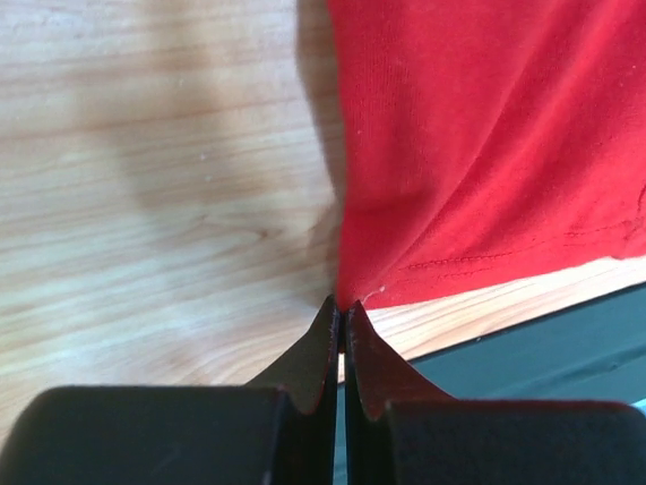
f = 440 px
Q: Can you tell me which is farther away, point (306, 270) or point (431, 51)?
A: point (306, 270)
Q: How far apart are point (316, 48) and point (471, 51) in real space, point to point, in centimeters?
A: 4
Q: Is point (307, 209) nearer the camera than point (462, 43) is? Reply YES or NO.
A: NO
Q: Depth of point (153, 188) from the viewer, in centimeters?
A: 11
